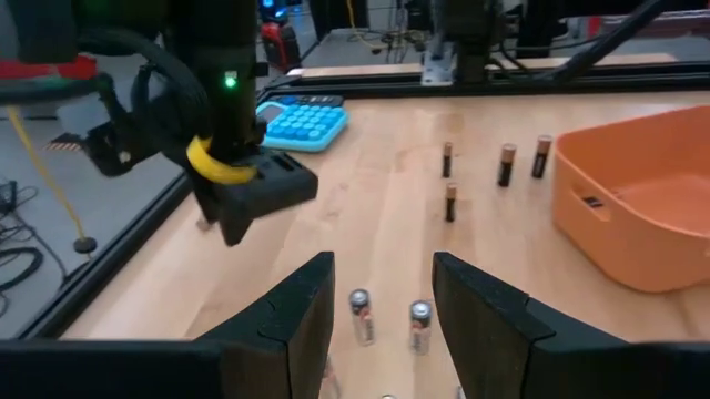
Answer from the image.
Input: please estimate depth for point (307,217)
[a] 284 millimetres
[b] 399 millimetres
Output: [b] 399 millimetres
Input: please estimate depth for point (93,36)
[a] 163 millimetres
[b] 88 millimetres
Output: [a] 163 millimetres
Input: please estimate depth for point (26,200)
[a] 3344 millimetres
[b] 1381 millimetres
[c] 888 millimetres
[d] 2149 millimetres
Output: [d] 2149 millimetres
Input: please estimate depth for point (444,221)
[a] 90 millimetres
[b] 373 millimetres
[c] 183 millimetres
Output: [b] 373 millimetres
